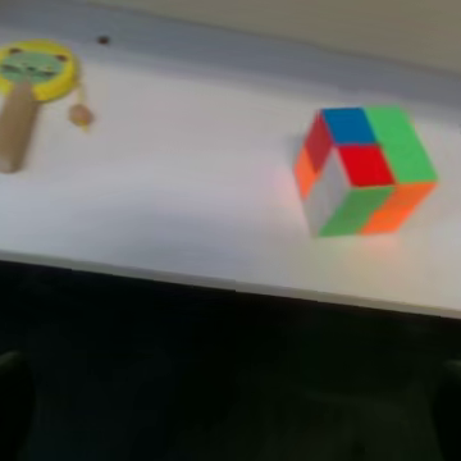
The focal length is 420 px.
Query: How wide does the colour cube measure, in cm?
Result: 7 centimeters
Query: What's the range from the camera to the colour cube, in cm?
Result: 20 centimeters
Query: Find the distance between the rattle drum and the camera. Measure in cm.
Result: 24 centimeters
